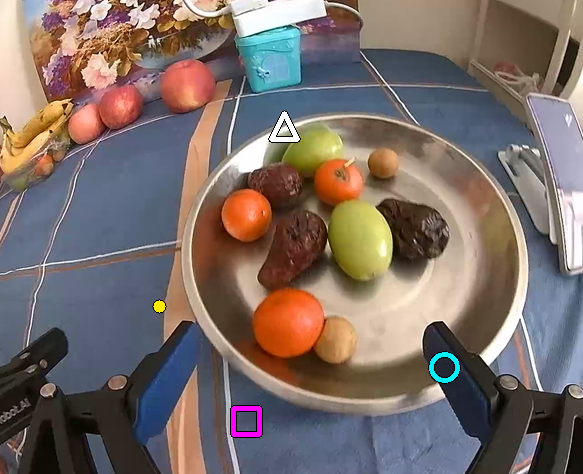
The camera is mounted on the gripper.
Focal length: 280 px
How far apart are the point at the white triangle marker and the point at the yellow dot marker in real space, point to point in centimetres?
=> 17.3
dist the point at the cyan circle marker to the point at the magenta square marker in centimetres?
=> 11.2
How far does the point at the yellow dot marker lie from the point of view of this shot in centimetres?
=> 17.8
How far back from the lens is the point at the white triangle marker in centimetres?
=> 22.3
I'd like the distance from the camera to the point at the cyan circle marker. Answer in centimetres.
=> 7.8
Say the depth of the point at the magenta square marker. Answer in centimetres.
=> 13.0
